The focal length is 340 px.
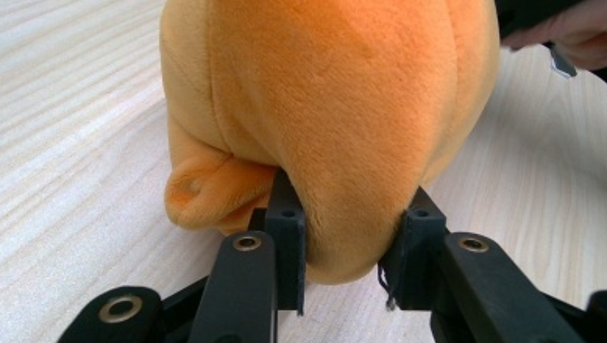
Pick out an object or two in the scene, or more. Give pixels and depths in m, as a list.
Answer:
- orange plush toy (331, 105): 0.071 m

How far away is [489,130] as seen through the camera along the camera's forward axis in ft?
0.793

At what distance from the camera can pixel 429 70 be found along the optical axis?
7.0 centimetres

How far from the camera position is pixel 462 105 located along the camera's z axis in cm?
8.3

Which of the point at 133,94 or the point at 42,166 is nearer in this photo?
the point at 42,166

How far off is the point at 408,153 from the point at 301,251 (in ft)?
0.106

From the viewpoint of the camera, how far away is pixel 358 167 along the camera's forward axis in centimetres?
7.4

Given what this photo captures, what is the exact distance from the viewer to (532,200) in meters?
0.210

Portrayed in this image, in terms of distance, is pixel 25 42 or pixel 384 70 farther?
pixel 25 42

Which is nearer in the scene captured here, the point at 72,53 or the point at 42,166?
the point at 42,166

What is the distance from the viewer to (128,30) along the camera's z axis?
20.1 centimetres

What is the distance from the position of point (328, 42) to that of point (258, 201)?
0.054 m

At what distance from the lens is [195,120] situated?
91 mm

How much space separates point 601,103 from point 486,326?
15.01 inches

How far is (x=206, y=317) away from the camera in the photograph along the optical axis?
52 millimetres

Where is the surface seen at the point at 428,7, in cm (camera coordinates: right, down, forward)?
(2.5, -3.3, 6.8)

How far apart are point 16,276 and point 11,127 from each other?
69 millimetres

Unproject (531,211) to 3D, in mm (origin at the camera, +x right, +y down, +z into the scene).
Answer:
(140, 25, 204)
